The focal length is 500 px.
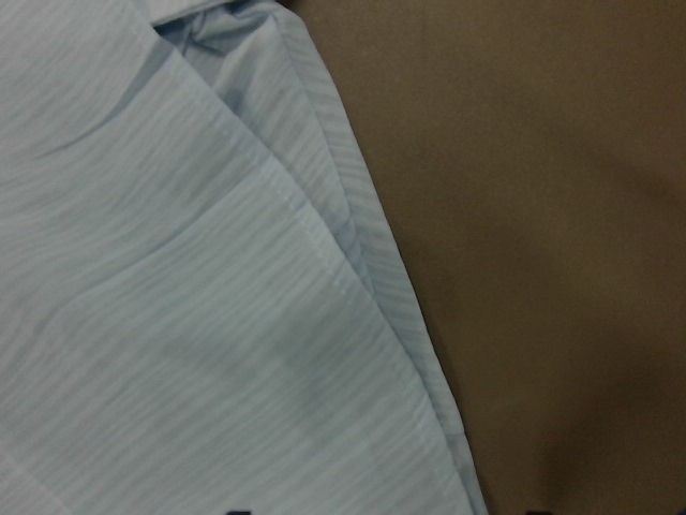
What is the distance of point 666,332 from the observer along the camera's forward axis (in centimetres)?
14.0

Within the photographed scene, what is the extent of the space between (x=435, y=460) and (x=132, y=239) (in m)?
0.125

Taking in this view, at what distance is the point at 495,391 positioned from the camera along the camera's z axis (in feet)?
0.500

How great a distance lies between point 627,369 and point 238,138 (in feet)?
0.463

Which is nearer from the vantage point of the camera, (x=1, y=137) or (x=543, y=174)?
(x=543, y=174)

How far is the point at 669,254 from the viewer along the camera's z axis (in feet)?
0.461

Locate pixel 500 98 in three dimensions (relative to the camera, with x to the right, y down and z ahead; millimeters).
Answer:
(48, -49, 153)

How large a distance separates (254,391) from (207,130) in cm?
9.0

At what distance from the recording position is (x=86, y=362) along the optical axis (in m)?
0.170

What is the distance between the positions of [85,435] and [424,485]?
11.9 cm

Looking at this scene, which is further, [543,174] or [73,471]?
[73,471]

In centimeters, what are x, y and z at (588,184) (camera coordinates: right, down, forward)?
(7.2, -2.1, 14.6)

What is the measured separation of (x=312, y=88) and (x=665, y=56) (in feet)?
0.348

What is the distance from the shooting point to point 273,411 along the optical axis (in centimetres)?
16.3

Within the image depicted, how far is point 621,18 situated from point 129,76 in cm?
16.4

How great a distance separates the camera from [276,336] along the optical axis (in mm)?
161

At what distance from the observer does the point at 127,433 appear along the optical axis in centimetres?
17.1

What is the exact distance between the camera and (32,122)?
191 millimetres

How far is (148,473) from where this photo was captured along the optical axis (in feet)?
0.558

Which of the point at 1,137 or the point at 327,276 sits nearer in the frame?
the point at 327,276

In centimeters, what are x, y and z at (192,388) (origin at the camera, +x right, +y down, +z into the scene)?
(-5.1, 4.4, 16.5)
